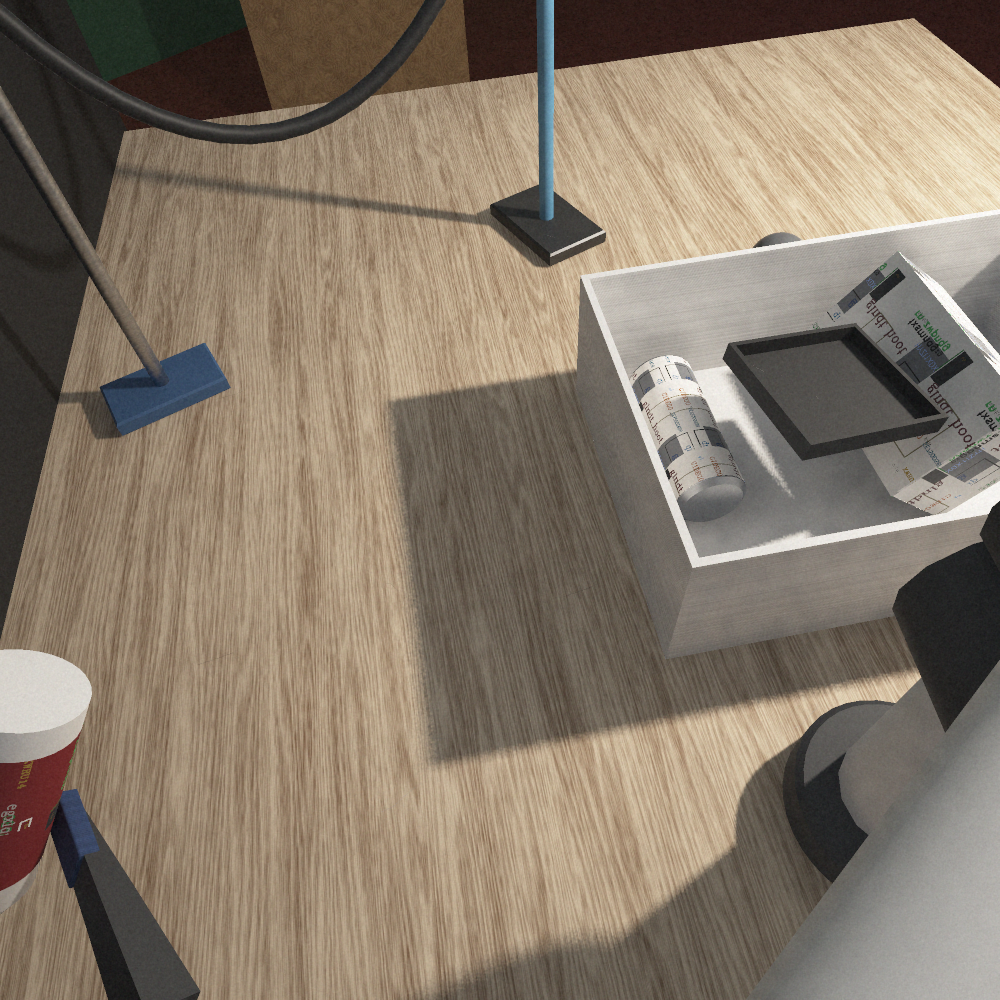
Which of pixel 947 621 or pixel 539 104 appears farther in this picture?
pixel 539 104

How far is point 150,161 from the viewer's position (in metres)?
0.925

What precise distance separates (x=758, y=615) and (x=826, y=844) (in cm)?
13.3

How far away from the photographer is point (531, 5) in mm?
2748

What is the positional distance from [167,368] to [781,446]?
541mm

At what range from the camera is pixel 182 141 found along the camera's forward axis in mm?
950

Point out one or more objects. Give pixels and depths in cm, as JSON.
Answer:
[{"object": "box", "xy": [942, 373], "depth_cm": 50.6}]

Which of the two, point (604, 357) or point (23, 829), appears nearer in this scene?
point (23, 829)

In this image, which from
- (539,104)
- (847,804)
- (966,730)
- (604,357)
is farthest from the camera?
(539,104)

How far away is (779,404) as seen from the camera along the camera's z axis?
482 millimetres

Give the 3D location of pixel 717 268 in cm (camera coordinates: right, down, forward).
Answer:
(16.6, -17.7, 56.9)

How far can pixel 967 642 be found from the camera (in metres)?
0.277

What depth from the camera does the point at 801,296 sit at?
0.607 m

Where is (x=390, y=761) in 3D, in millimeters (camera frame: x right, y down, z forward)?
(-69, 166, 472)

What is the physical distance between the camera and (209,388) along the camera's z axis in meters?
0.665

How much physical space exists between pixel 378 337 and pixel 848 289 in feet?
1.358

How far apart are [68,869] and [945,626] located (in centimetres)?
38.7

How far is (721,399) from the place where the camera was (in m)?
0.634
